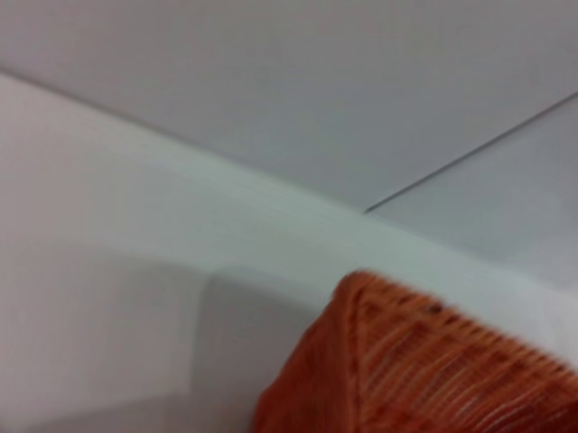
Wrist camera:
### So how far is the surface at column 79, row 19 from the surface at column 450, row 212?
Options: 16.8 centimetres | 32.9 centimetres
32.9 centimetres

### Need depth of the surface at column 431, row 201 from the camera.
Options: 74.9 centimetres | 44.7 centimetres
44.7 centimetres

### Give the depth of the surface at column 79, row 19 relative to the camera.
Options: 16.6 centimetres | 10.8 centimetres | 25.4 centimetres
25.4 centimetres

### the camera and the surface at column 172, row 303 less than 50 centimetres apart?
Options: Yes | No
Yes

